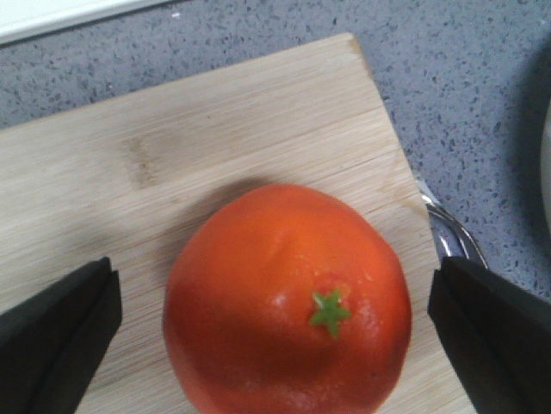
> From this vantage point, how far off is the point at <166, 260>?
It's 14.7 centimeters away.
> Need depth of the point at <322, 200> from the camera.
Somewhere near 11.9 centimeters.
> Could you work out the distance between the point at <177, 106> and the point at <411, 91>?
The distance is about 10.7 centimeters.
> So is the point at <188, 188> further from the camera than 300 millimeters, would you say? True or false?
false
